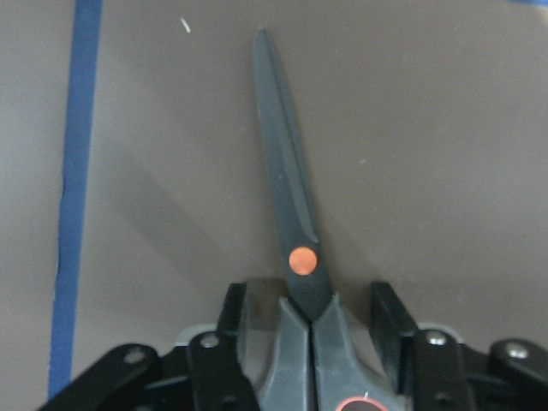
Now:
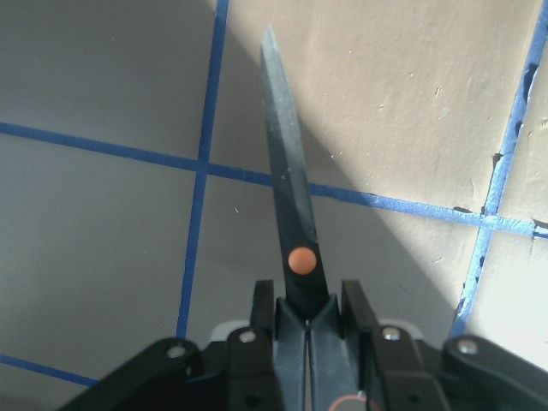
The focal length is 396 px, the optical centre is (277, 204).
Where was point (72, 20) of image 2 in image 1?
out of view
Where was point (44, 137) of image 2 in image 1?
out of view
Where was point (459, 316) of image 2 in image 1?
out of view
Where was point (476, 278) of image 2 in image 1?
out of view
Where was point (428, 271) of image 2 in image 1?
out of view
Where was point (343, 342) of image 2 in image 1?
moved
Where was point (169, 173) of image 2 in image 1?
out of view
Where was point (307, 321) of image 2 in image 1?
moved
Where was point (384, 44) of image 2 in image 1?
out of view
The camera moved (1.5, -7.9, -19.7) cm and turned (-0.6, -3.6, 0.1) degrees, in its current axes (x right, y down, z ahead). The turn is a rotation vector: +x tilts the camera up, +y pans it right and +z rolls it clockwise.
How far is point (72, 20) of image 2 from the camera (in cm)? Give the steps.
Same point in image 1: out of view, so can't triangulate
Depth by eye ≈ 34.1 cm
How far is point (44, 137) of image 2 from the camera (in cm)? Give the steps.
Same point in image 1: out of view, so can't triangulate
Depth by eye ≈ 35.9 cm
